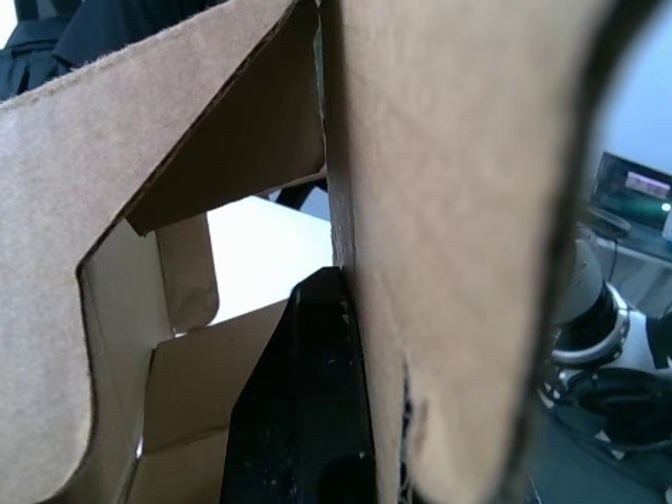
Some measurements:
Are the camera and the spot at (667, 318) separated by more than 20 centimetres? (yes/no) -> yes
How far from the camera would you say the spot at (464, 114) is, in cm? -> roughly 4 centimetres
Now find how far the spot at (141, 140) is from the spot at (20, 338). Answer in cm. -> roughly 2 centimetres
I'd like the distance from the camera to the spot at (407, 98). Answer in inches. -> roughly 2 inches
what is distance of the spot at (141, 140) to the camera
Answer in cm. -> roughly 5 centimetres
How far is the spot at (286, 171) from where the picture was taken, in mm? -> roughly 101 millimetres
